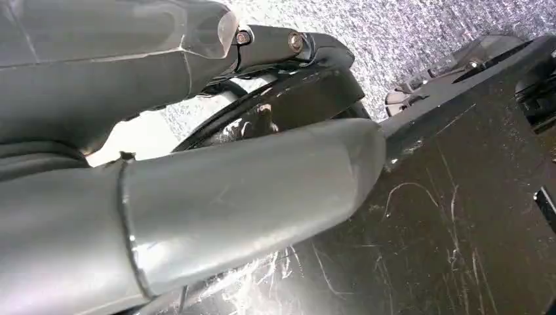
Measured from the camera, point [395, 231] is 0.106 metres away.
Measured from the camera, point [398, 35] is 0.630 metres away.
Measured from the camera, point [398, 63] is 0.653 metres away.
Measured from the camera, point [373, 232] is 0.104 metres away.
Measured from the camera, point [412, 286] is 0.105 metres away.
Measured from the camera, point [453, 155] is 0.121 metres away.
